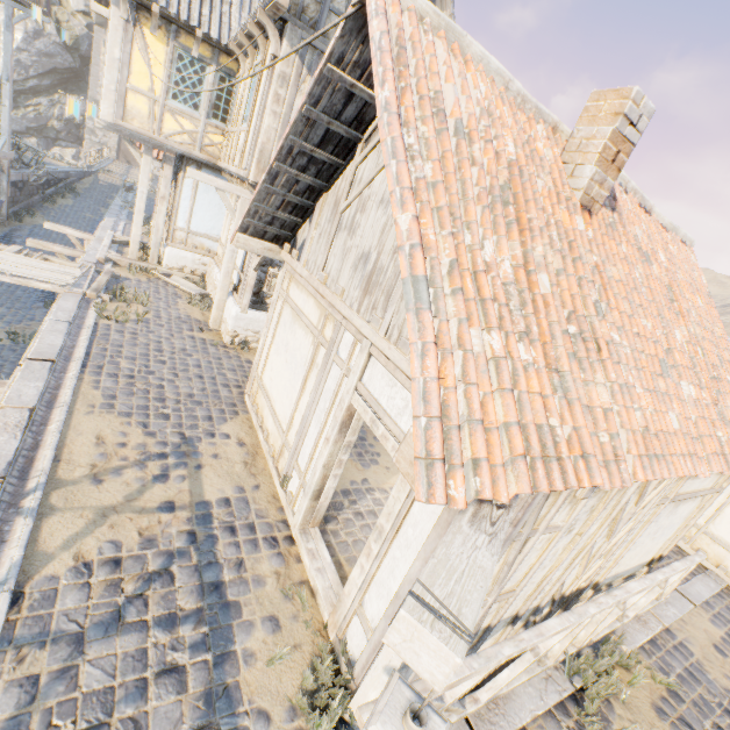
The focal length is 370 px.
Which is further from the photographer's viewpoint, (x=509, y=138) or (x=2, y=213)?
(x=2, y=213)

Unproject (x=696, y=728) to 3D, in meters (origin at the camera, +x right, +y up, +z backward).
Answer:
(4.19, -4.58, -4.66)

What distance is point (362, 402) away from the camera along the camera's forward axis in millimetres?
4143

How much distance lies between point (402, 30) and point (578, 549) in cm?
516

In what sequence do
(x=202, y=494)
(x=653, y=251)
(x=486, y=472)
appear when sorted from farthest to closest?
(x=653, y=251) > (x=202, y=494) > (x=486, y=472)

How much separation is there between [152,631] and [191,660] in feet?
1.52

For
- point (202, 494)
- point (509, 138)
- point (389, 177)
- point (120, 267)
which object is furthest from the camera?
point (120, 267)

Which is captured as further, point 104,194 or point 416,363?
point 104,194

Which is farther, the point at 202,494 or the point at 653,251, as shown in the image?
the point at 653,251

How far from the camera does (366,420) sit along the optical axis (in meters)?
4.02

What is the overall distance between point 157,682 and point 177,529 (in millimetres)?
1615

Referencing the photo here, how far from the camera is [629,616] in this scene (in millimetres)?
5733

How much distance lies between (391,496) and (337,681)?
1.97 m

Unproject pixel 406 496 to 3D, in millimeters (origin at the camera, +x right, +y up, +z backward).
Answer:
(369, -1179, -3311)

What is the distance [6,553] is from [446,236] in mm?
5020

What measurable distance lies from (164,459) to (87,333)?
4.08m

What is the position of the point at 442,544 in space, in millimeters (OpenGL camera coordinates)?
(362, -842, -1737)

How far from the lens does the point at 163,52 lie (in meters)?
10.1

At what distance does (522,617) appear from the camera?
4209 millimetres

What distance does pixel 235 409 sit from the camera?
7263 millimetres

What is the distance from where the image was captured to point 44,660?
10.1ft

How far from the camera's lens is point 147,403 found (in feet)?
21.2

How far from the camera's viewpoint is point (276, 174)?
5155 mm
